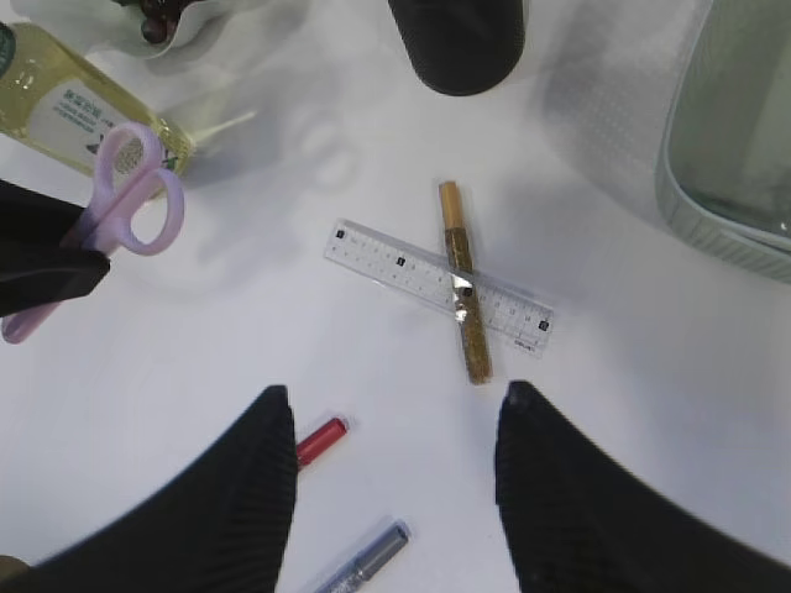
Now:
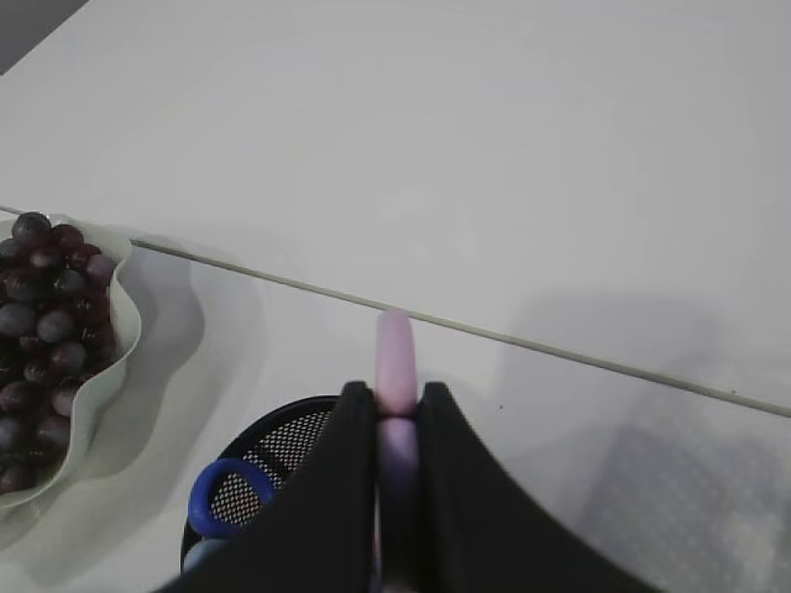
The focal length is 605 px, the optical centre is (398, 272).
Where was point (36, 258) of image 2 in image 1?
out of view
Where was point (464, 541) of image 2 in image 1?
on the gripper
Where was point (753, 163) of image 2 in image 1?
out of view
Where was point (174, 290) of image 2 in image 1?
out of view
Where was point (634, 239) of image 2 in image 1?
out of view
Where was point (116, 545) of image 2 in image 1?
[281, 47]
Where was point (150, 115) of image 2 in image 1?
out of view
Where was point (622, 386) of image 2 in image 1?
out of view
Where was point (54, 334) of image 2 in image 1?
out of view
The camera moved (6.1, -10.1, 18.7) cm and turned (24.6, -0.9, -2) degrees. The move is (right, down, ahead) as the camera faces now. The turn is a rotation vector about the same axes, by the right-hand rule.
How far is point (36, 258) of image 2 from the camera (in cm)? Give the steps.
Same point in image 1: out of view, so can't triangulate
Depth by eye ≈ 34.6 cm
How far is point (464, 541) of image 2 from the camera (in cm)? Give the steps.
Same point in image 1: it moves with the camera, so can't triangulate
Depth by eye ≈ 6.9 cm
